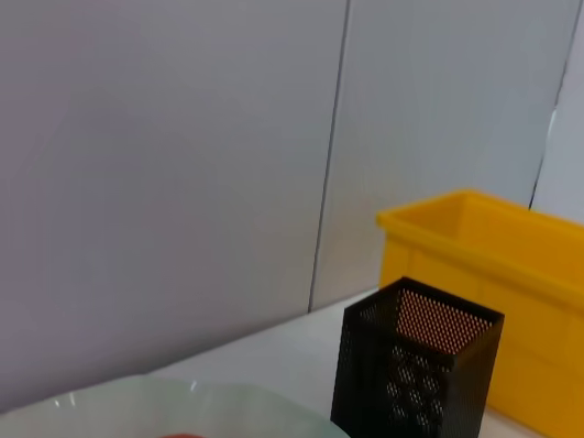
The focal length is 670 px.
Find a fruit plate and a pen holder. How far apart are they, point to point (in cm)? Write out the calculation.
Fruit plate: at (287, 423), depth ≈ 37.7 cm
Pen holder: at (418, 397), depth ≈ 36.4 cm
Offset across the image ≈ 7.4 cm
Depth offset = 37.7 - 36.4 = 1.3 cm
Total distance = sqrt(offset across the image^2 + depth offset^2) = sqrt(7.4^2 + 1.3^2) = 7.5 cm
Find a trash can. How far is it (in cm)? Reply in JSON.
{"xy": [550, 309], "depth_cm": 44.5}
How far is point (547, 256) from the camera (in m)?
0.568
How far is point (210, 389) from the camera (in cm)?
38.4
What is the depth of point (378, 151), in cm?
60.8
